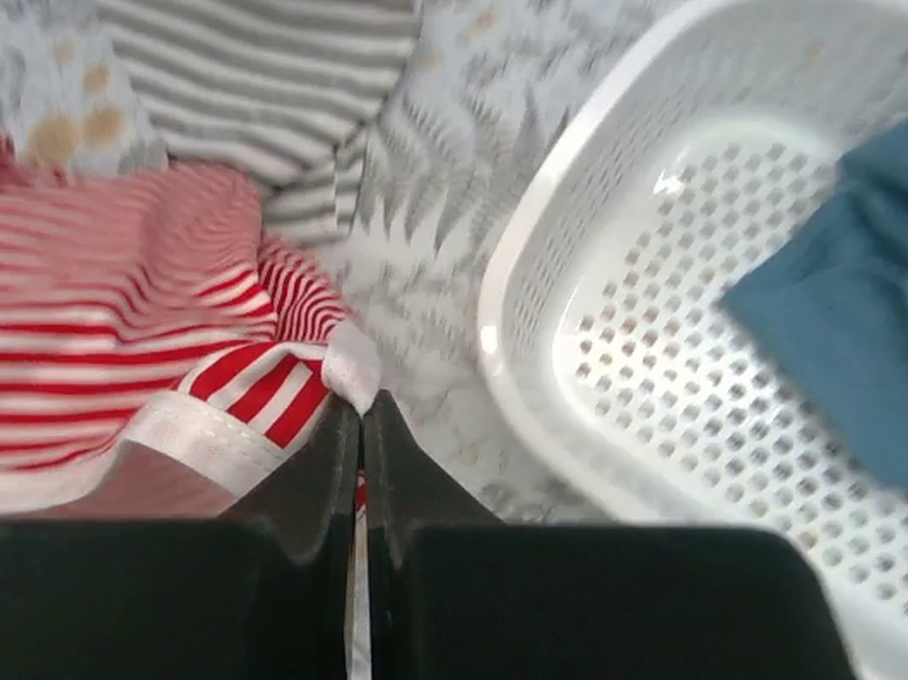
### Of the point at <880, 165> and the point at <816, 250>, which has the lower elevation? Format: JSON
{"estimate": "point at <816, 250>"}

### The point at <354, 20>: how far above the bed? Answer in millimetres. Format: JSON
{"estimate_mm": 23}

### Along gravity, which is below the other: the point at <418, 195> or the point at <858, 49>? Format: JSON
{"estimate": "point at <418, 195>"}

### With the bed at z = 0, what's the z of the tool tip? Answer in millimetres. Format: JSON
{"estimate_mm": 218}

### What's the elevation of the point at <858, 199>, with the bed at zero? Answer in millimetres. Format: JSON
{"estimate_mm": 34}

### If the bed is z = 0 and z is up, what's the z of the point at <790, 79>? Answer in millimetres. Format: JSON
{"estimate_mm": 31}

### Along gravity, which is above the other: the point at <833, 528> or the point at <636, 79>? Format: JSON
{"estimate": "point at <636, 79>"}

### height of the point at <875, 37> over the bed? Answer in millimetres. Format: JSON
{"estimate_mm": 65}

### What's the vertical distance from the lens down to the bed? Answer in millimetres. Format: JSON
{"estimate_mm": 364}

